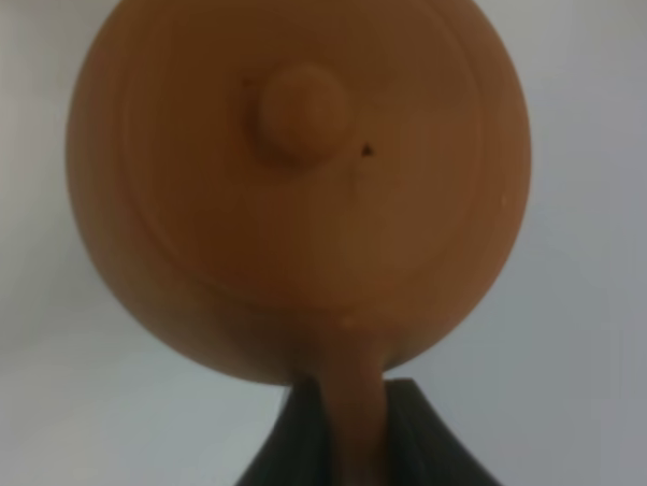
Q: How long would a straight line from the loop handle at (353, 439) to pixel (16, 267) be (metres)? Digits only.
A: 0.122
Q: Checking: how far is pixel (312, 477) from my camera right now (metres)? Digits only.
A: 0.086
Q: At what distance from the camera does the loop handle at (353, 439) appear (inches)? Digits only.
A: 4.0
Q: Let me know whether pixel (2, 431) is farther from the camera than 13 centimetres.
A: Yep
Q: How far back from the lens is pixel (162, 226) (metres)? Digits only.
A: 0.133
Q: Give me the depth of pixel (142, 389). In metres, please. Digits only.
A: 0.246
